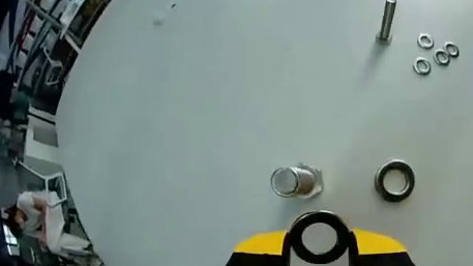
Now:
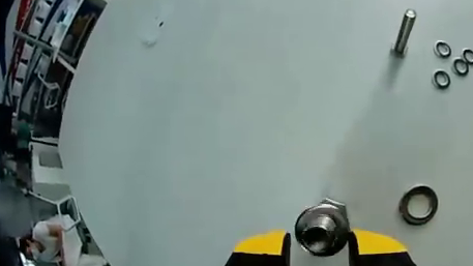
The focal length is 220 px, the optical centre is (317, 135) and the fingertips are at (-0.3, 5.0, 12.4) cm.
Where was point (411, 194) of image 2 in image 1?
[387, 169]
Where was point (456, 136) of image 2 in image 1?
[436, 120]
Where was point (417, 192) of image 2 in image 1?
[393, 167]
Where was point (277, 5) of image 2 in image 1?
out of view
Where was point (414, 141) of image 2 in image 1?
[392, 120]
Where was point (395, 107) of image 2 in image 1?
[376, 90]
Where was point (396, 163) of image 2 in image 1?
[373, 145]
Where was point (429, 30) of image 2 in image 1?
[414, 25]
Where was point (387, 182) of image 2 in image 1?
[363, 163]
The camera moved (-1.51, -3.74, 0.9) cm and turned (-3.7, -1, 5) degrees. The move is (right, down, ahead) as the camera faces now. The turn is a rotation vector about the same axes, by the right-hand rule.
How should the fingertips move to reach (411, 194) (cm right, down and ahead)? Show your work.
In image 1: (387, 169)
Lens distortion: too large to triangulate
Depth by eye ≈ 17.5 cm
Right of the camera ≈ 8.2 cm
Down from the camera ≈ 5.2 cm
Offset = (right, down, depth) − fingertips = (8.2, 5.2, 17.5) − (-0.3, 5.0, 12.4) = (8.5, 0.2, 5.1) cm
Between the fingers? no
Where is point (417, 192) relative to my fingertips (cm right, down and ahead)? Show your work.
In image 1: (393, 167)
Lens distortion: too large to triangulate
Depth by eye ≈ 17.5 cm
Right of the camera ≈ 8.9 cm
Down from the camera ≈ 5.0 cm
Offset = (right, down, depth) − fingertips = (8.9, 5.0, 17.5) − (-0.3, 5.0, 12.4) = (9.2, 0.0, 5.1) cm
Between the fingers? no
